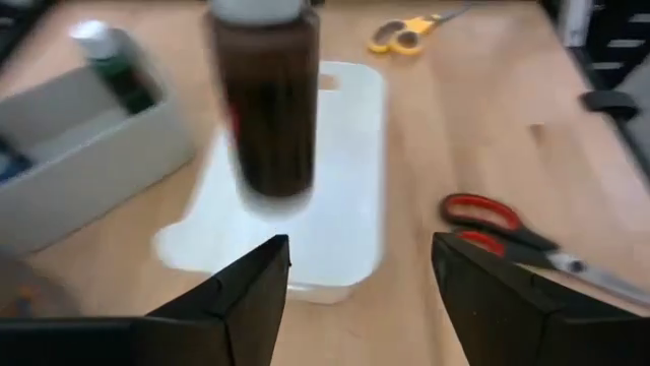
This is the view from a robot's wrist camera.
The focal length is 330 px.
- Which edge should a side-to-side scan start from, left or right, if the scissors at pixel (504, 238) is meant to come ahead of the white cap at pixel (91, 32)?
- right
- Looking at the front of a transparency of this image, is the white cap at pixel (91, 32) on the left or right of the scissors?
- left
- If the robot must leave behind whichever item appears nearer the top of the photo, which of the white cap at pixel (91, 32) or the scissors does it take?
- the scissors
